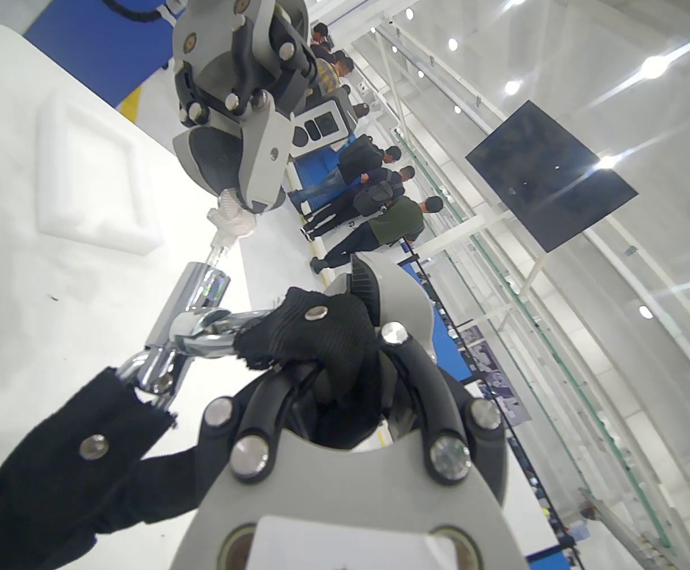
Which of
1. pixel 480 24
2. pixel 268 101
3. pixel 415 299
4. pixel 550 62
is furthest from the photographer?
pixel 480 24

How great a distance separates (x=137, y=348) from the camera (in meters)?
0.39

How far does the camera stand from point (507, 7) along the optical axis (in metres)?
2.99

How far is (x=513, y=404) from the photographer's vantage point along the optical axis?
426.1 cm

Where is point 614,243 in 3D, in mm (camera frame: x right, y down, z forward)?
(3344, -511, 3130)

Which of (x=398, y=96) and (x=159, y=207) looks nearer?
(x=159, y=207)

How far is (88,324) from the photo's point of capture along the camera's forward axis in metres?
0.34

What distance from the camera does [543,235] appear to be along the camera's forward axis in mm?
2540

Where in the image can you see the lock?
(195, 304)

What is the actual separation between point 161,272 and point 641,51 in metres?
3.76

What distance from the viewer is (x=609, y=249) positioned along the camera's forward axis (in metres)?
3.17

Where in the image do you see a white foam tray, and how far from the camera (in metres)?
[92, 170], 0.378 metres

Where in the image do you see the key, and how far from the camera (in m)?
(230, 215), 0.132 m

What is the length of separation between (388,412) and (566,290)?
5.10 m

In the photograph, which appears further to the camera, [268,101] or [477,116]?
[477,116]

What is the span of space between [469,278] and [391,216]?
82.72 inches

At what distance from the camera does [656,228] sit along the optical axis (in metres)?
2.56

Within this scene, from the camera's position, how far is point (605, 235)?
10.476 feet

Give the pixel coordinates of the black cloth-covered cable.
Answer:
(61, 457)

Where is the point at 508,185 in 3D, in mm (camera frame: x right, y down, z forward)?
(1753, -1053, 2753)

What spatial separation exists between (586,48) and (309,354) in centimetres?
413.8
